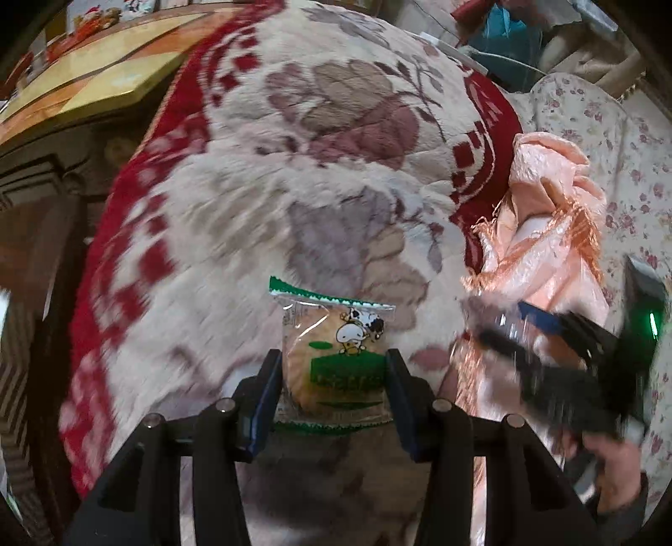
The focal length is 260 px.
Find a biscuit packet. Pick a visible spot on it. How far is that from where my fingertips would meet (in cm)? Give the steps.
Where the fingertips would meet: pixel (331, 356), depth: about 13.1 cm
Biscuit packet: pixel (334, 345), depth: about 11.0 cm
Ahead = object depth - fingertip depth = 11.0 - 13.1 = -2.1 cm
Right of the fingertips: about 0.1 cm
Down from the fingertips: about -1.0 cm
Straight-line distance = sqrt(ahead^2 + right^2 + down^2) = sqrt((-2.1)^2 + 0.1^2 + (-1.0)^2) = 2.3 cm
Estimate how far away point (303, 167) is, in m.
0.203
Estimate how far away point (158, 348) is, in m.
0.127
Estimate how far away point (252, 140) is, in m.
0.218
